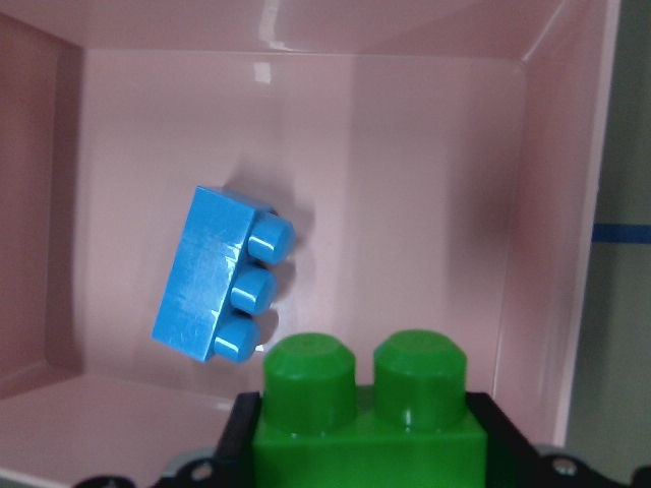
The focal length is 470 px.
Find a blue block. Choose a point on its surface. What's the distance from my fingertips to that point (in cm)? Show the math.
Where the fingertips would meet: pixel (362, 414), depth ≈ 16.0 cm
Blue block: pixel (220, 285), depth ≈ 26.5 cm
Forward = object depth - fingertip depth = 26.5 - 16.0 = 10.5 cm
Right of the fingertips ≈ -7.2 cm
Down from the fingertips ≈ -3.5 cm
Straight-line distance = sqrt(forward^2 + right^2 + down^2) = sqrt(10.5^2 + (-7.2)^2 + (-3.5)^2) = 13.2 cm
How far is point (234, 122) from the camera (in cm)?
29.5
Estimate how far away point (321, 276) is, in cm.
28.8
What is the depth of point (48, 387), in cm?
30.7
